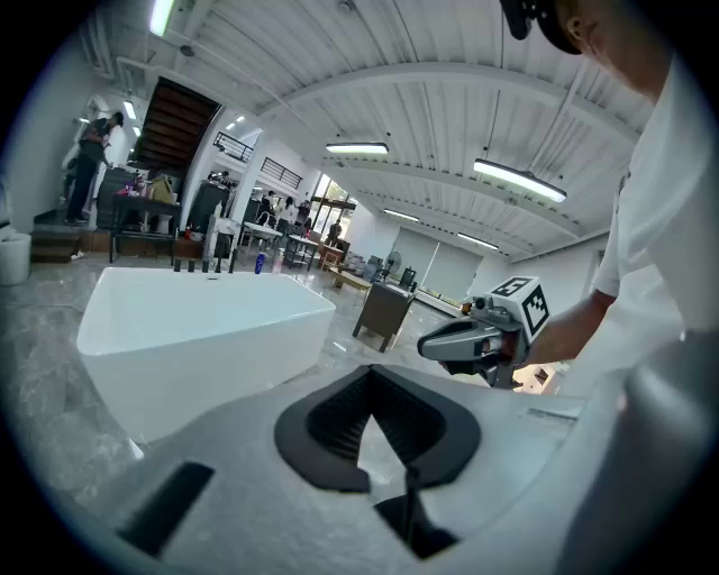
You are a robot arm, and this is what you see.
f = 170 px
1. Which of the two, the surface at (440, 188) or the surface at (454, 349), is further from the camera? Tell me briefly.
Looks like the surface at (440, 188).
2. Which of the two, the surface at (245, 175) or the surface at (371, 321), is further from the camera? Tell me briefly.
Looks like the surface at (245, 175).
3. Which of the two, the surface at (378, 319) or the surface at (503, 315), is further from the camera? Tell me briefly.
Looks like the surface at (378, 319).
